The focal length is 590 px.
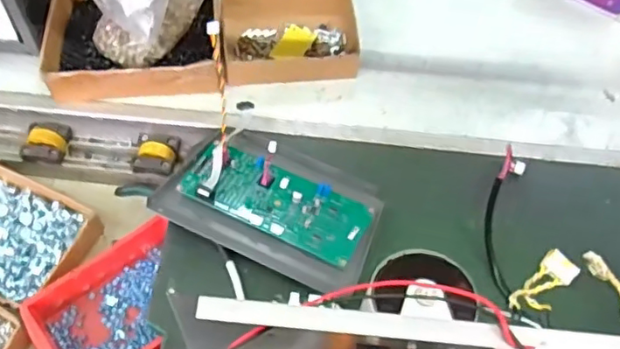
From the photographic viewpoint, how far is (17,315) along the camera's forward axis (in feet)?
2.06

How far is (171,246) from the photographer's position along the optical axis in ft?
2.05

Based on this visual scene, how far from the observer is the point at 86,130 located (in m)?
0.77

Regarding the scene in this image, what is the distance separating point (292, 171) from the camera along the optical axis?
0.66 m

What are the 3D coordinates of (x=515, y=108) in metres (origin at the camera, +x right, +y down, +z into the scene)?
(0.252, -0.079, 0.767)

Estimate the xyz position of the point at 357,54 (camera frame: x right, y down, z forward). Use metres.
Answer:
(0.059, -0.155, 0.793)

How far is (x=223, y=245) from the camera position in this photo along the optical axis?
62.5cm

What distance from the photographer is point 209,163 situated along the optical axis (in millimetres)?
650

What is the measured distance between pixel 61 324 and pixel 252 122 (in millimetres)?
337

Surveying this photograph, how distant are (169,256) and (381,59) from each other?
394 millimetres

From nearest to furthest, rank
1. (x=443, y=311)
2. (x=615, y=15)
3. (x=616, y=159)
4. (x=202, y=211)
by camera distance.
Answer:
(x=443, y=311)
(x=202, y=211)
(x=616, y=159)
(x=615, y=15)

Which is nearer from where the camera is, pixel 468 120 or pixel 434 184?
pixel 434 184

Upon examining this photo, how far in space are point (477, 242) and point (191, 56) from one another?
416 mm

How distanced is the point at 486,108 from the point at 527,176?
0.10 m

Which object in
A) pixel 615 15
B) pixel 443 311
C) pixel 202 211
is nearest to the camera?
pixel 443 311

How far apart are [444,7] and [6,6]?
59.0 centimetres

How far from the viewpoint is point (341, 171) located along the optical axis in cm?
67.0

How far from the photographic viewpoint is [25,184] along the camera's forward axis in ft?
2.42

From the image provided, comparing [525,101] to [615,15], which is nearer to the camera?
[525,101]

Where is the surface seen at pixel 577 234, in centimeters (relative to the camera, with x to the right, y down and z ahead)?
(29.3, 6.8, 67.5)

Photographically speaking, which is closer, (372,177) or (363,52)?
(372,177)

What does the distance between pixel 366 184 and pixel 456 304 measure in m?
0.26

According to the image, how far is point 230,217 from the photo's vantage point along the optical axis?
2.022ft
